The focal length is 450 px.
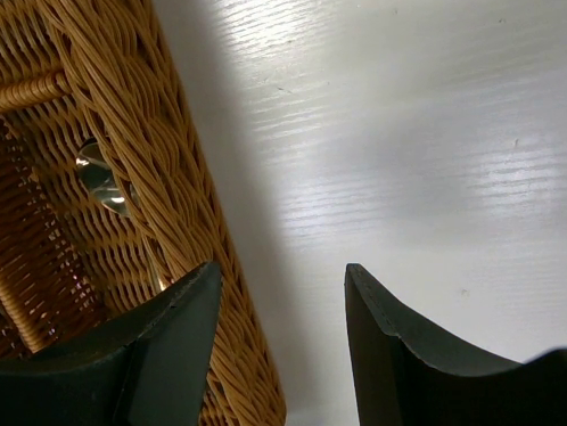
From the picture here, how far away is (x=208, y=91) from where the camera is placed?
210 mm

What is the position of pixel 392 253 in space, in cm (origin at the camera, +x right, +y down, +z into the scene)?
(5.6, 2.1, 23.0)

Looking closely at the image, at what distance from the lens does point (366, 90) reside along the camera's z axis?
0.195m

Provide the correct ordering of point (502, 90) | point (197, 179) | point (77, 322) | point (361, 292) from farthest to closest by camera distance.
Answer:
point (77, 322), point (197, 179), point (502, 90), point (361, 292)

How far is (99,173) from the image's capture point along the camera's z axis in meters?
0.215

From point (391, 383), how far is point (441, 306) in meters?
0.183

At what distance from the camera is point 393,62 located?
187mm

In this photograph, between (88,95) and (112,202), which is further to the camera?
(112,202)

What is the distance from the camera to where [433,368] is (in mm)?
60

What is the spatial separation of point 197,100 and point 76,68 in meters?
0.067

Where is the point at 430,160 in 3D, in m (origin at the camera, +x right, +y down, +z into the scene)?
(0.068, -0.024, 0.203)

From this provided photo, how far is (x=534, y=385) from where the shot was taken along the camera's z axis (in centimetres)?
3.5

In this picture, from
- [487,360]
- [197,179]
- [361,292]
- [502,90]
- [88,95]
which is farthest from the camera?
[197,179]

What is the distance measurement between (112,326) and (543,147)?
18.5 cm

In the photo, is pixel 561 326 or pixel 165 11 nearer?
pixel 165 11

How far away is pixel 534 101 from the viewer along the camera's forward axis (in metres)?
0.182

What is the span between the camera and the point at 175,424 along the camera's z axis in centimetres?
9.7

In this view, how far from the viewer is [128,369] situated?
7.2cm

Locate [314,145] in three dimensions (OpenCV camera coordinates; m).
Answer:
(0.015, -0.032, 0.211)

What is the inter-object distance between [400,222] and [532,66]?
0.089 meters

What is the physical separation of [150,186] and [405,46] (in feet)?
0.384

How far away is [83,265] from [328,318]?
0.148 m

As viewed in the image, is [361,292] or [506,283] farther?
[506,283]
